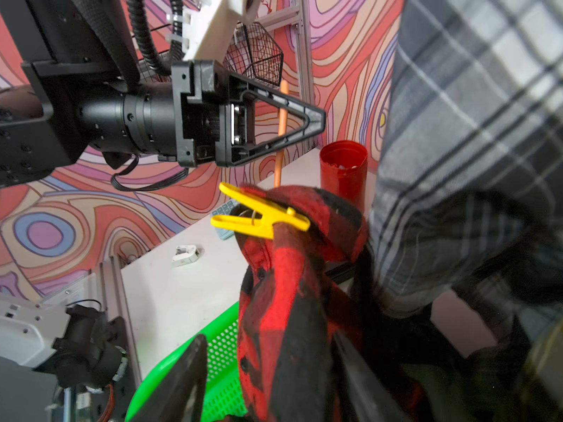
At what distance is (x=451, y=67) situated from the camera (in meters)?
0.075

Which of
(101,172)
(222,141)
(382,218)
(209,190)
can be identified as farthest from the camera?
(209,190)

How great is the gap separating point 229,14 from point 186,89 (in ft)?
0.239

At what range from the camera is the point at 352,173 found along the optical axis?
50.2 centimetres

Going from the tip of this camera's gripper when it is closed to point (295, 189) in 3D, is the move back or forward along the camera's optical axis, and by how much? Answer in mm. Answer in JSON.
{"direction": "forward", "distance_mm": 76}

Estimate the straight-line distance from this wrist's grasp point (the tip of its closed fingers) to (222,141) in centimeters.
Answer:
14.5

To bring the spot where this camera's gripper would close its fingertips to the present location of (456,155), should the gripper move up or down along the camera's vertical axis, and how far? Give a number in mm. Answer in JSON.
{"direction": "up", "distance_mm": 68}

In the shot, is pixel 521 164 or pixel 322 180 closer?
pixel 521 164

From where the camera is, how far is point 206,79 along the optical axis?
15.5cm

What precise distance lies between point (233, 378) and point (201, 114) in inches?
14.96

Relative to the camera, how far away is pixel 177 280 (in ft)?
1.812

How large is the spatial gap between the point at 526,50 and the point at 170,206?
0.738m

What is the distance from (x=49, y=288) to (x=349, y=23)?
99.0cm

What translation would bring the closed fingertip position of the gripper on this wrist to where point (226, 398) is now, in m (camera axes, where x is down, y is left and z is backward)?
(0.220, 0.083, -0.268)

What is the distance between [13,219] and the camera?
19.14 inches

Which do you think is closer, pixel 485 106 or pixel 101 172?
pixel 485 106

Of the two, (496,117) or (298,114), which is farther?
(298,114)

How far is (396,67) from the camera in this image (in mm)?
87

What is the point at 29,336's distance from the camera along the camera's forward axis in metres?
0.296

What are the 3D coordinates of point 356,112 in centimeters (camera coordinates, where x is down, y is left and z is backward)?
(-27.2, -22.1, -71.0)

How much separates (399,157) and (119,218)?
712 millimetres

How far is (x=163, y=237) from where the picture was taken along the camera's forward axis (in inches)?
28.13

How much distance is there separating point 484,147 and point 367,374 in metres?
0.076

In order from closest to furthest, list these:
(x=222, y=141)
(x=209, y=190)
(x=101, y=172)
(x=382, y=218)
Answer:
(x=382, y=218)
(x=222, y=141)
(x=101, y=172)
(x=209, y=190)

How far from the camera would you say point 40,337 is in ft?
0.994

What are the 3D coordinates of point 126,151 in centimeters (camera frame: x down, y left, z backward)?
(-5.1, 14.4, -21.2)

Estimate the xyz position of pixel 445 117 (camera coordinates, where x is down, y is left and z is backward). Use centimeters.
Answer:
(-2.9, -5.5, -8.2)
